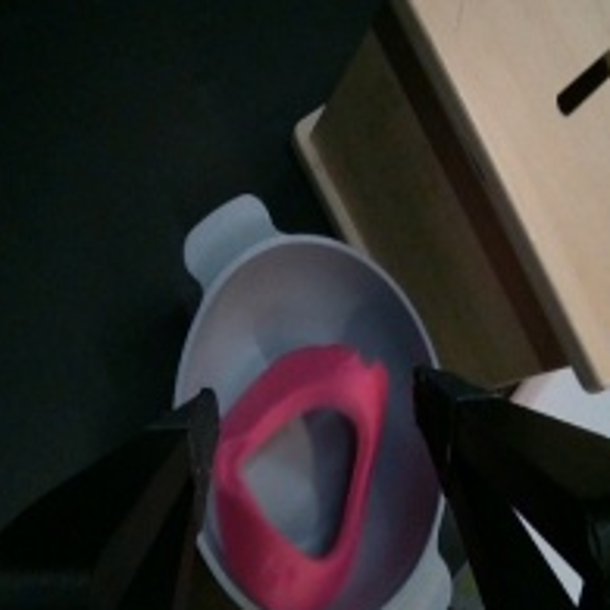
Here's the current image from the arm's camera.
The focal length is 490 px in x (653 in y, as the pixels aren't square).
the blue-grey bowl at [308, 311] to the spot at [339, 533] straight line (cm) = 7.9
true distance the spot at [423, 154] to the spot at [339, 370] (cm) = 7.9
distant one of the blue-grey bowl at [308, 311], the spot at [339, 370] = blue-grey bowl at [308, 311]
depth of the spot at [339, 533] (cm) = 20.0
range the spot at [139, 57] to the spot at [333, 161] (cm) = 11.1
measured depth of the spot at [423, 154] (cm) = 21.3
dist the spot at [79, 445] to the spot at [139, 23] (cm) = 16.9
